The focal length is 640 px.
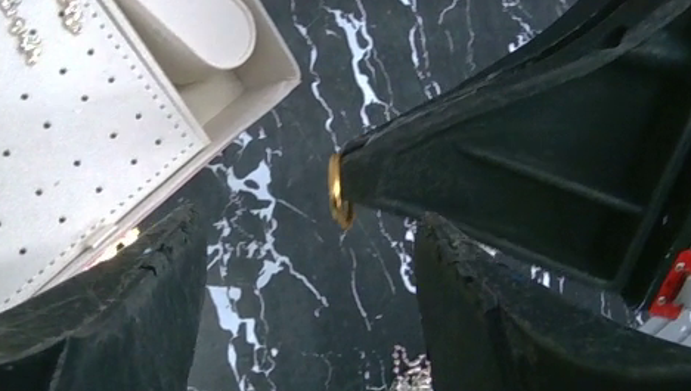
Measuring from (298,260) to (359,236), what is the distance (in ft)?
0.159

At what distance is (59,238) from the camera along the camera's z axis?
0.695ft

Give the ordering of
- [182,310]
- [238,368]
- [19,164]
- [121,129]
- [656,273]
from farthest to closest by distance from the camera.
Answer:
[238,368] → [121,129] → [19,164] → [656,273] → [182,310]

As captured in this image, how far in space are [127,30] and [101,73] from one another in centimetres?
1.9

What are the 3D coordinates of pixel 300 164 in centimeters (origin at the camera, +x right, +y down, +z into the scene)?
(-2.7, -1.9, 37.5)

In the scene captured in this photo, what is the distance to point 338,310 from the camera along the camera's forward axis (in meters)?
0.394

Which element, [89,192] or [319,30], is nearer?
[89,192]

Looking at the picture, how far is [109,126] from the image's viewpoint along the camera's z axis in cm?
22.4

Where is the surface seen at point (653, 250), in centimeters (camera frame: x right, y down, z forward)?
(7.8, 1.4, 16.5)

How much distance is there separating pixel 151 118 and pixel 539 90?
0.141 meters

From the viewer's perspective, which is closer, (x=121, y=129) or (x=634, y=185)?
(x=634, y=185)

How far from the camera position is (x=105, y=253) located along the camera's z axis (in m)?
0.221

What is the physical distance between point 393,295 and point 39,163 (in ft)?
0.862

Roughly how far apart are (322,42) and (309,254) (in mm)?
129

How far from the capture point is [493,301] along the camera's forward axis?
9.3 centimetres

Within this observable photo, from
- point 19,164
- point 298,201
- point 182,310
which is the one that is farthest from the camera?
point 298,201

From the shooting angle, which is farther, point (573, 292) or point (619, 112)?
point (573, 292)

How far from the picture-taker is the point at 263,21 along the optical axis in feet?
0.842

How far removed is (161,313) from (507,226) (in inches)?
4.17

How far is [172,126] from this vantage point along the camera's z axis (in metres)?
0.239

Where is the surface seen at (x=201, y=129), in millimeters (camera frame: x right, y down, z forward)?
(-56, -26, 246)

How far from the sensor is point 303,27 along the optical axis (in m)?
0.375

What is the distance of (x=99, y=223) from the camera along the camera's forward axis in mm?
221
